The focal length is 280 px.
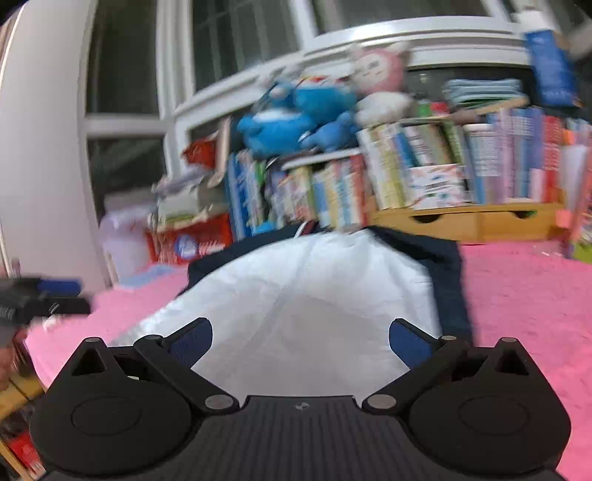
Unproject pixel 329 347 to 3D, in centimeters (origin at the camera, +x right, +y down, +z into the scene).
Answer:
(2.9, 9.8, 28.9)

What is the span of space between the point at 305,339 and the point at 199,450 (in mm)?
278

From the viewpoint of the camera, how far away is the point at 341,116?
1.959 feet

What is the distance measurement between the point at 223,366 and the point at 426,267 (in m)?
0.308

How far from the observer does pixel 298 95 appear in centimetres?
61.0

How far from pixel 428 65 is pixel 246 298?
0.763 meters

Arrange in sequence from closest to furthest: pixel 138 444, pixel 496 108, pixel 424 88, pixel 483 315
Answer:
pixel 138 444, pixel 483 315, pixel 496 108, pixel 424 88

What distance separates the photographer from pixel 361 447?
42mm

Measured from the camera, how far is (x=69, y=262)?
585 mm

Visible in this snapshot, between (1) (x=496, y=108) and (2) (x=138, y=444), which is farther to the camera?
(1) (x=496, y=108)

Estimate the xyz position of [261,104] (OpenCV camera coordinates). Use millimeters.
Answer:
(-115, -433, 705)

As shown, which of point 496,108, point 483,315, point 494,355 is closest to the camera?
point 494,355

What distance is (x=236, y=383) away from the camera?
241 mm

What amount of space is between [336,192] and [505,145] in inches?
17.17

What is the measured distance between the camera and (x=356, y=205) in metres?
0.655

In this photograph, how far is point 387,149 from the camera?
61.9cm

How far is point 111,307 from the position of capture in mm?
544

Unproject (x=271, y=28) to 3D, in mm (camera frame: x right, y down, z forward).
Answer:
(-116, -870, 795)

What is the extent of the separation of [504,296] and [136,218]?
947mm

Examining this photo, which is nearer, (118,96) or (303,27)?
(303,27)

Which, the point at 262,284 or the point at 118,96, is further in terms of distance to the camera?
the point at 118,96

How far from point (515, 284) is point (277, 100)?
65.7 centimetres

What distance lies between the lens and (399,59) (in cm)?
55.7
